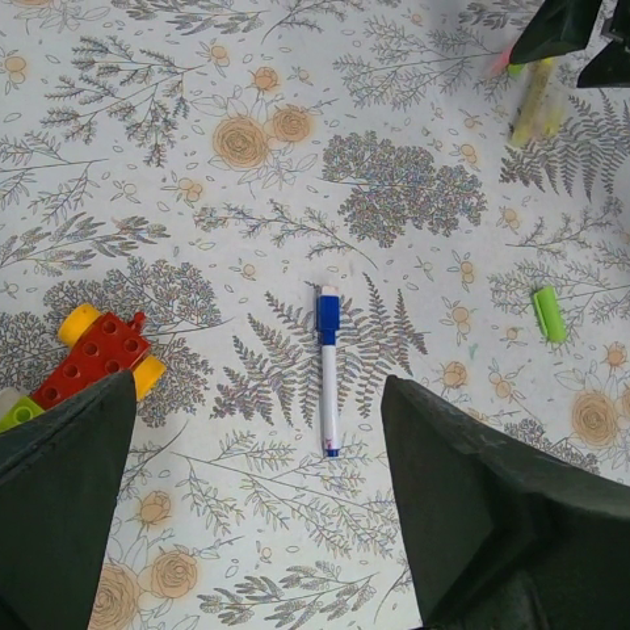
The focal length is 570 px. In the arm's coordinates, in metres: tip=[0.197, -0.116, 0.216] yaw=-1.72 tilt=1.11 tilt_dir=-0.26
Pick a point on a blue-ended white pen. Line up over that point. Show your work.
Blue-ended white pen: at (328, 305)
Spot straight below the gripper: (185, 425)
Error right in the image ≈ 0.090 m
Error up in the image ≈ 0.078 m
Image right, in the arm's axes = (cos(yaw), sin(yaw)) = (cos(-1.72), sin(-1.72)) = (-0.149, -0.989)
Image up, in the arm's axes = (-sin(yaw), cos(yaw)) = (0.989, -0.149)
Move = error right * image right + error up * image up = 0.090 * (-0.149, -0.989) + 0.078 * (0.989, -0.149) = (0.064, -0.101) m
Goal = tip + move = (0.197, -0.116) + (0.064, -0.101) = (0.261, -0.217) m
Distance to move = sqrt(0.064^2 + (-0.101)^2) = 0.120 m
Lined up before the move (within 0.02 m)? 0.120 >= 0.02, so no
